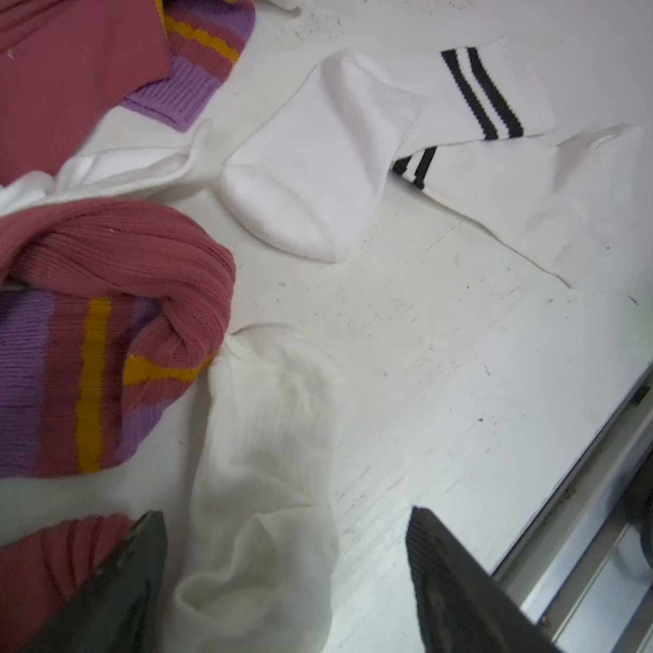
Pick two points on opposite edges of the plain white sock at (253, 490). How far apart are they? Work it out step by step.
Real size ≈ 5.8 cm
Edges: (191, 485), (330, 498)
Apparent size = √((330 − 191)² + (498 − 485)²) = 140 px
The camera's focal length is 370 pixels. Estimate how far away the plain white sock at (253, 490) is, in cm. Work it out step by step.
Distance = focal length × real size / apparent size = 370 × 5.8 / 140 = 15.3 cm
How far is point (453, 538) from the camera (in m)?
0.081
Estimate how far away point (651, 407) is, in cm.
19.1
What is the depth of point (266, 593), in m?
0.132
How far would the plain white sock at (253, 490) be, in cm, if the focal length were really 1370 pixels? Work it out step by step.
Distance = focal length × real size / apparent size = 1370 × 5.8 / 140 = 56.8 cm
